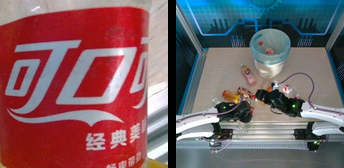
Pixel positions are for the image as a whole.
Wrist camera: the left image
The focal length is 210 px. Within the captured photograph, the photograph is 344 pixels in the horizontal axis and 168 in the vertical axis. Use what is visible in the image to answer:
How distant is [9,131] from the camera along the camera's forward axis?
0.060 meters

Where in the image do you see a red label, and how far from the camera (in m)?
[67,97], 0.053 m

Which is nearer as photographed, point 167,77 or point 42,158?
point 42,158

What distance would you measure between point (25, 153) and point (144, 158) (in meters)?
0.039

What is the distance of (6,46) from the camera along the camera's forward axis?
0.055 m

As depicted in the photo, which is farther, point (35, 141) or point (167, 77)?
point (167, 77)

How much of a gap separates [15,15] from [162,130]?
0.545ft

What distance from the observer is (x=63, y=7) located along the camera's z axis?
0.178 feet

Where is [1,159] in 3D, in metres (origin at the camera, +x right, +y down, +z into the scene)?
(-0.028, 0.026, 0.067)

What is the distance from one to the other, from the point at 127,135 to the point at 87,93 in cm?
1.9

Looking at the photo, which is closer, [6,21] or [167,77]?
[6,21]

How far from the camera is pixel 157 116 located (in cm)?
18.1

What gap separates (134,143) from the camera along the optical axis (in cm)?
6.3

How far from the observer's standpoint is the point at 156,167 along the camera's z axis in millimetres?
79

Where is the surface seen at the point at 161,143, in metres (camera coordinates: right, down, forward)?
(0.067, 0.052, 0.184)

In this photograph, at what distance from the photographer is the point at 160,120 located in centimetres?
18.2

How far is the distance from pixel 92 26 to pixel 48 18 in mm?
11

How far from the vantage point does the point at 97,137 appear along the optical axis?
0.056 m
